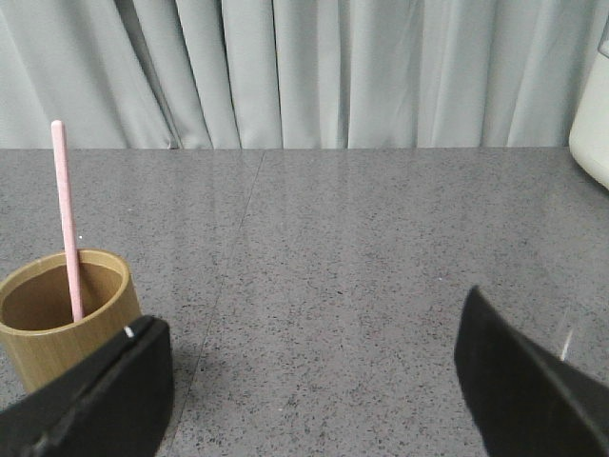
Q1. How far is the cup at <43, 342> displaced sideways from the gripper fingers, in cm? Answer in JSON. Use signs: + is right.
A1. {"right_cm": -14.8}

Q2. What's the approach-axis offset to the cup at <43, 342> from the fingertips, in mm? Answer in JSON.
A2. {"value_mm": 123}

